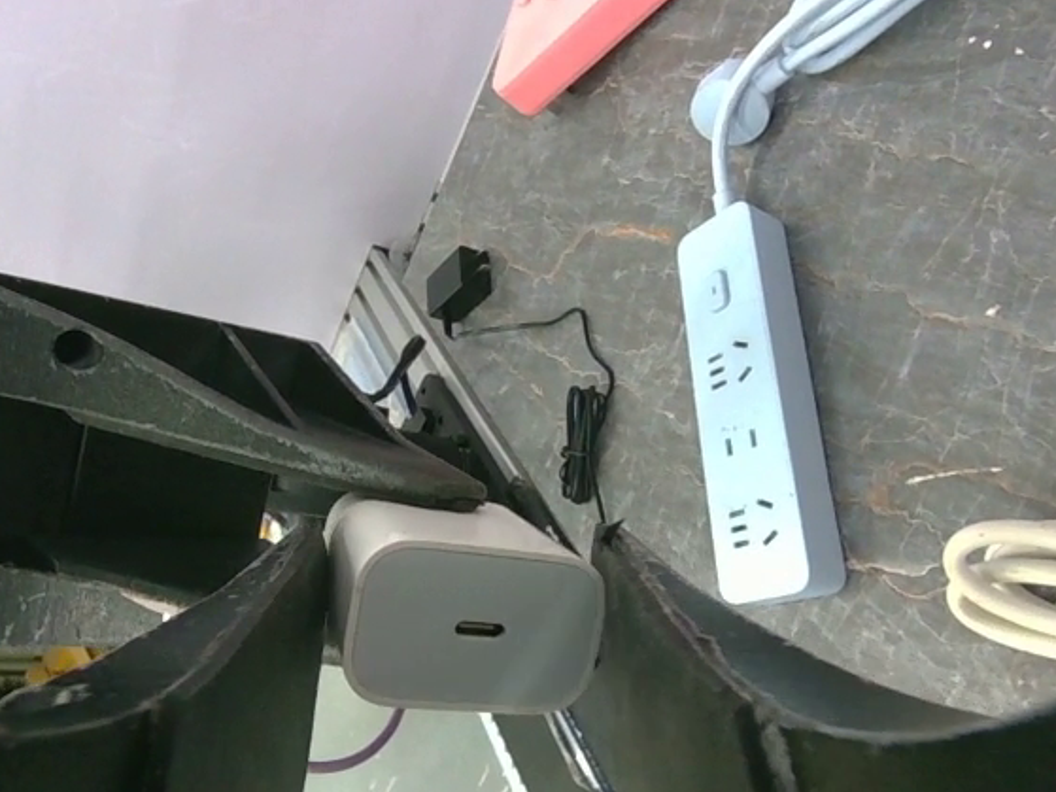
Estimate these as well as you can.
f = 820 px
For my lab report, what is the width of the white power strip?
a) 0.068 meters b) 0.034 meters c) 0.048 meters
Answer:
c) 0.048 meters
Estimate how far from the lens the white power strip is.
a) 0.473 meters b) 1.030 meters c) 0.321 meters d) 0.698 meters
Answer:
c) 0.321 meters
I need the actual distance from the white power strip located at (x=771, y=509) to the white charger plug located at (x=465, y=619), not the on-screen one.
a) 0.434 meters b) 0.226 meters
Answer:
b) 0.226 meters
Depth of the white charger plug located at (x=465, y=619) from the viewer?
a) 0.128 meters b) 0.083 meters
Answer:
a) 0.128 meters
